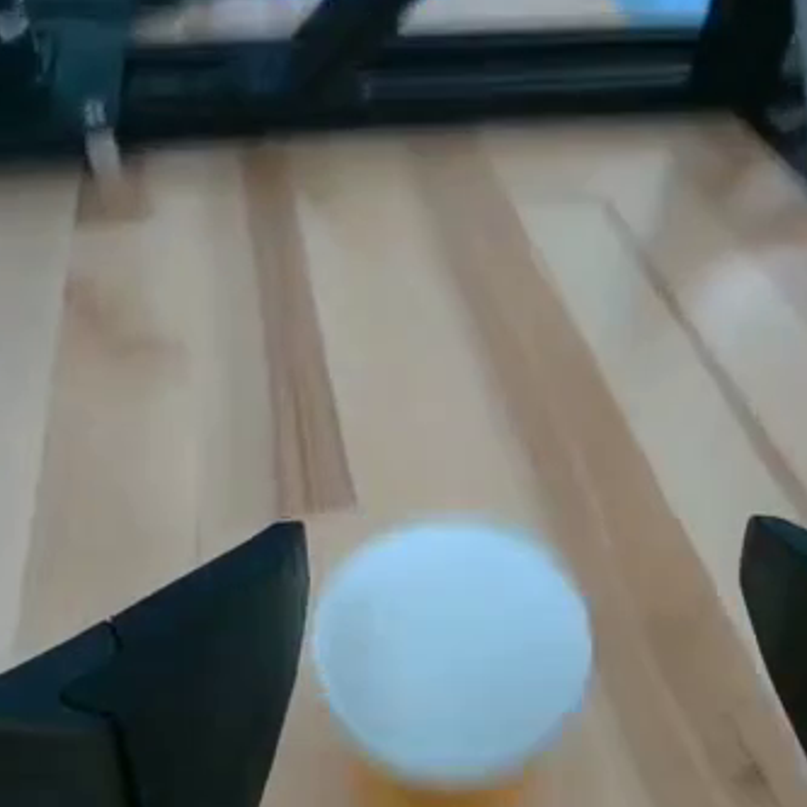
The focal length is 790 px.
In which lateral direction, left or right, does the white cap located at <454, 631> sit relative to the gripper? Left.
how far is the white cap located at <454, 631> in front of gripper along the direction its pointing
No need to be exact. Roughly 0.01 m.
